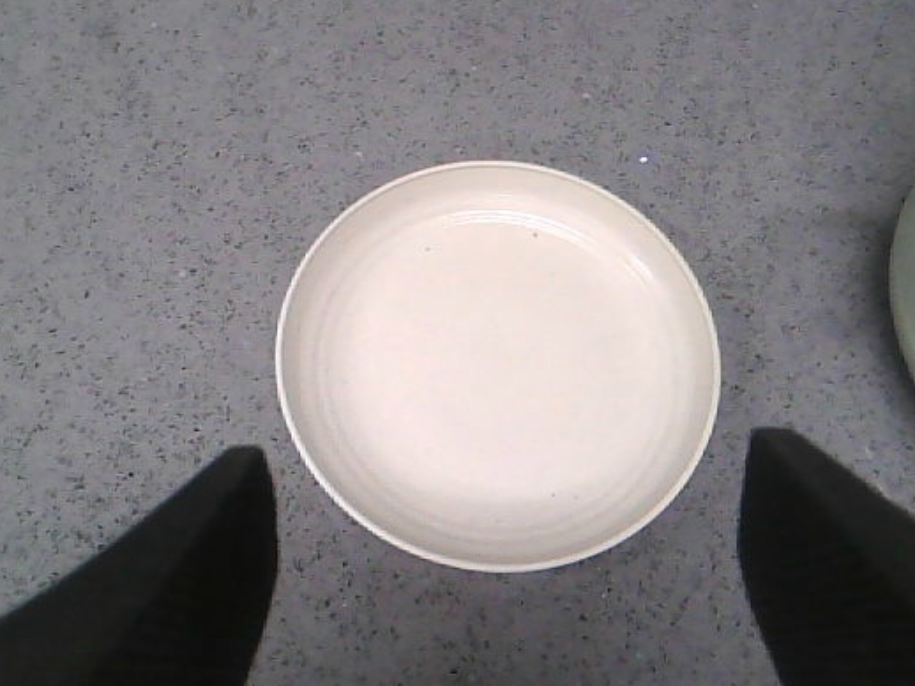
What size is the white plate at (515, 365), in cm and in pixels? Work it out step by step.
Actual span ≈ 19.0 cm
Endpoints: (278, 365), (718, 365)
Apparent span = 718 − 278 = 440 px
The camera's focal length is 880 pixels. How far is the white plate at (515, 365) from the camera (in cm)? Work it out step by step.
Distance from the camera = focal length × actual span ÷ apparent span = 880 × 19.0 ÷ 440 = 38.0 cm
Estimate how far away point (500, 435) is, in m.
0.382
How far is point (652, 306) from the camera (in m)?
0.414
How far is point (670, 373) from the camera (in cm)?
39.8
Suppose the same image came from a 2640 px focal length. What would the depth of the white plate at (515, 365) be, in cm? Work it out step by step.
Distance from the camera = focal length × actual span ÷ apparent span = 2640 × 19.0 ÷ 440 = 114.0 cm
